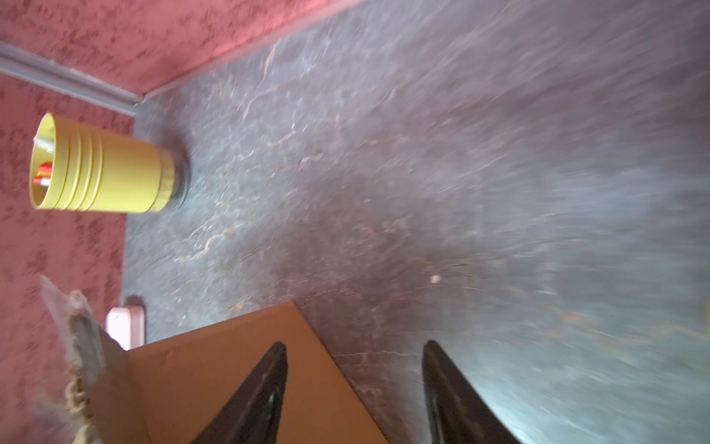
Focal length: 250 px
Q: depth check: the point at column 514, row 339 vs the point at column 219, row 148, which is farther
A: The point at column 219, row 148 sits farther back.
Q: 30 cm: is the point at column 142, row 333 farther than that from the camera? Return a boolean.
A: true
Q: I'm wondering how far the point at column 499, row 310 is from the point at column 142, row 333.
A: It's about 59.2 cm.
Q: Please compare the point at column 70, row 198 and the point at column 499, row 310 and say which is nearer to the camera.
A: The point at column 499, row 310, it seems.
